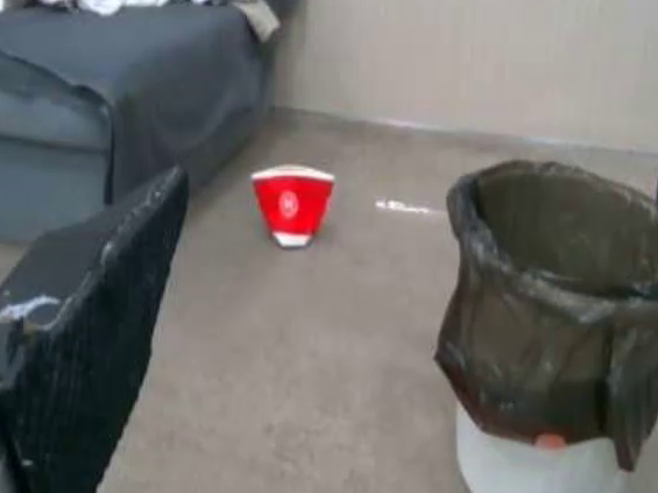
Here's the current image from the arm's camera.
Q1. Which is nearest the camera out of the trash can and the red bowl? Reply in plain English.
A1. The trash can is nearer.

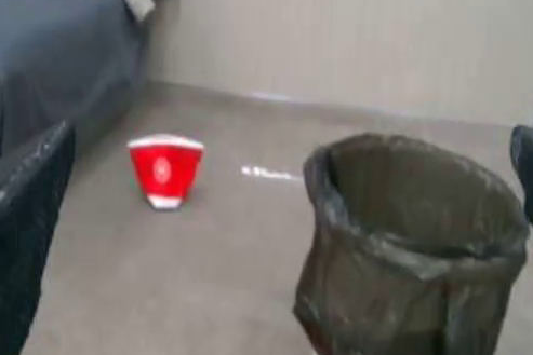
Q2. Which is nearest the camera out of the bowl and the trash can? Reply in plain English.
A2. The trash can is nearer.

